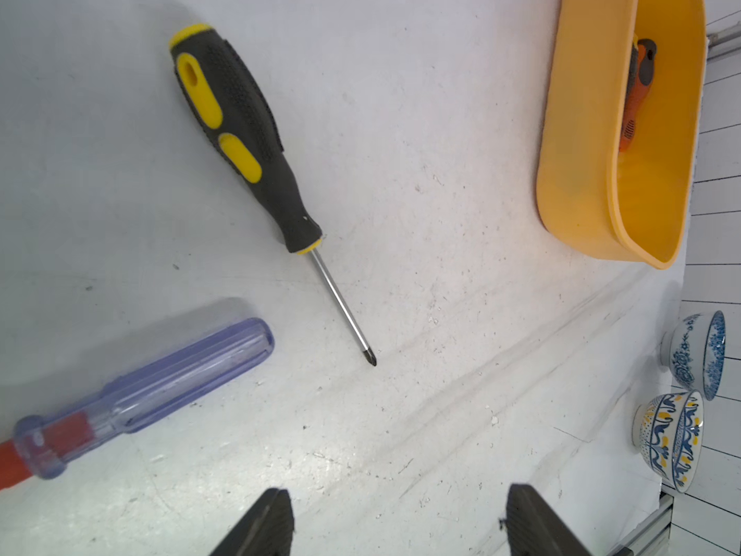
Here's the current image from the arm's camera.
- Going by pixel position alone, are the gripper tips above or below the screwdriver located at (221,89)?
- below
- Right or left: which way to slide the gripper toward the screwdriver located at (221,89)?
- left
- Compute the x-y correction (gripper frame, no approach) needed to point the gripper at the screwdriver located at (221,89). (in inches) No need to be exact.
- left: 2 inches; up: 4 inches
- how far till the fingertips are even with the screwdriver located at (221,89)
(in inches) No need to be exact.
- 3 inches
